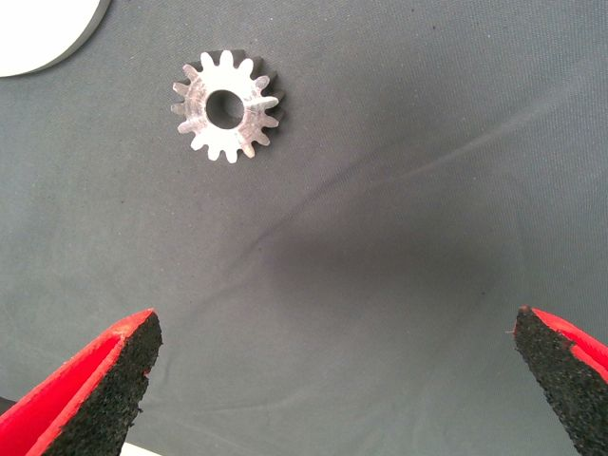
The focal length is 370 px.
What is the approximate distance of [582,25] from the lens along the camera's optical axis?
0.141 m

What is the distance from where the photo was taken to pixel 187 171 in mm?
174

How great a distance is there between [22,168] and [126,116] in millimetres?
64

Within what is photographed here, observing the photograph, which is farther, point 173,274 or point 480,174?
point 173,274

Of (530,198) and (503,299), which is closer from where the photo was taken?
(530,198)

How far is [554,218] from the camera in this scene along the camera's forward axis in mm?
178

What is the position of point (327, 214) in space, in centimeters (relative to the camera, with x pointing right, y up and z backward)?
(1.0, 1.0, -18.1)

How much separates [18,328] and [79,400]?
211 millimetres

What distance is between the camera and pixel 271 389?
240 millimetres

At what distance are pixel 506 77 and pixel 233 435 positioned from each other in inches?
10.86

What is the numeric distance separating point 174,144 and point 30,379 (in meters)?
0.200

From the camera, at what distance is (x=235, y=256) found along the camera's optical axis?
0.638ft

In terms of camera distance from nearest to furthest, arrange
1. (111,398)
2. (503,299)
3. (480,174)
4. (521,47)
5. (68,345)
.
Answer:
(111,398), (521,47), (480,174), (503,299), (68,345)

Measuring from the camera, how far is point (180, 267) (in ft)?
0.653

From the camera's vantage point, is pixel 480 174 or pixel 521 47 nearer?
pixel 521 47

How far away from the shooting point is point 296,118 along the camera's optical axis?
160 millimetres

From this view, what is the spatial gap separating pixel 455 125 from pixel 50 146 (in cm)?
18.6

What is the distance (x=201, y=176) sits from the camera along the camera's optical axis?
0.572ft

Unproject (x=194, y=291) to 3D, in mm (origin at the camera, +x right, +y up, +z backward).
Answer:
(-63, -32, -206)

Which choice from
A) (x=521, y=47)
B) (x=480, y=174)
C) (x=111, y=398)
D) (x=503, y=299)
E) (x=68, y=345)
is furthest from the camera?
(x=68, y=345)

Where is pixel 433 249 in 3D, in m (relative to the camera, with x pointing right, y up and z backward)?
(0.065, -0.007, -0.187)

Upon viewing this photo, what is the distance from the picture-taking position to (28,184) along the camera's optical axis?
0.594 ft

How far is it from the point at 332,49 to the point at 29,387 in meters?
0.285
